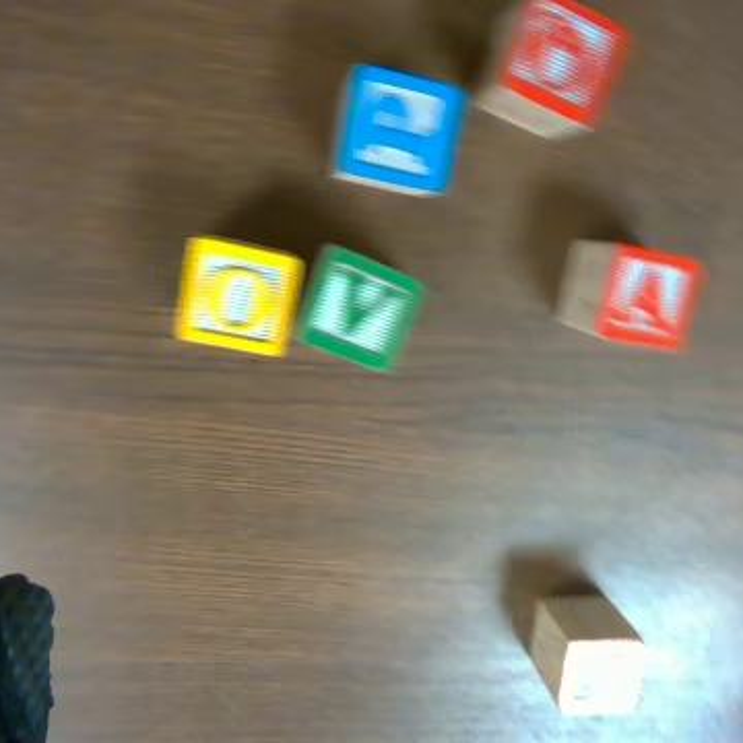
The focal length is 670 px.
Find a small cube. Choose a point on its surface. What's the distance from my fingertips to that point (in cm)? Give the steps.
Where the fingertips would meet: at (373, 609), depth ≈ 9.5 cm
Small cube: at (589, 649), depth ≈ 24.1 cm
Ahead = object depth - fingertip depth = 24.1 - 9.5 = 14.6 cm
Right of the fingertips ≈ 7.6 cm
Down from the fingertips ≈ 6.6 cm
Straight-line distance = sqrt(ahead^2 + right^2 + down^2) = sqrt(14.6^2 + 7.6^2 + 6.6^2) = 17.7 cm
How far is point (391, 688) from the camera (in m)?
0.268
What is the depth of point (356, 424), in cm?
24.2
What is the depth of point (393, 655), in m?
0.265
